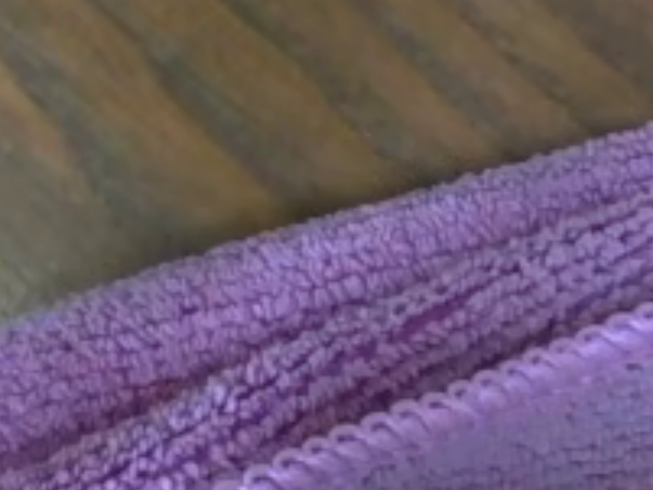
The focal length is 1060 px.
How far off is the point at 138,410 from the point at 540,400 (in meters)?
0.04

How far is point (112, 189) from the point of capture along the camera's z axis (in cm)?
16.5

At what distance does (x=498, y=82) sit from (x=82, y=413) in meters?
0.09

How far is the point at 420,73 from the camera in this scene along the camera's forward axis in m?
0.17

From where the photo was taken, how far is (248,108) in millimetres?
168

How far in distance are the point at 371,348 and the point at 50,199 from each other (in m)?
0.07

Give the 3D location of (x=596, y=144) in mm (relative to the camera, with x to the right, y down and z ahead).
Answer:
(30, -11, 137)

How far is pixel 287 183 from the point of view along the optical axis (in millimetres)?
166

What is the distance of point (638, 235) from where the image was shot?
0.12m

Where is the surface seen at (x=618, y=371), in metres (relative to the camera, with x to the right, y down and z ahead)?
(0.029, 0.013, 0.119)

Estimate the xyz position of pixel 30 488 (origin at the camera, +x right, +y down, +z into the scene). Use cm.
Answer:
(-3.1, 2.6, 10.9)

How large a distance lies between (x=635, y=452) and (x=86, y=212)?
0.09m

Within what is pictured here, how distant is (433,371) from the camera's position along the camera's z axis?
0.382 ft

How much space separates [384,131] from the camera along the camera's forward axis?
16.8 centimetres

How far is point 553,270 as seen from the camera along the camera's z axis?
12.1cm

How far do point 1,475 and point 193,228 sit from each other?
60 millimetres

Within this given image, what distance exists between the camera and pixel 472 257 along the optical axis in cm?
12.3
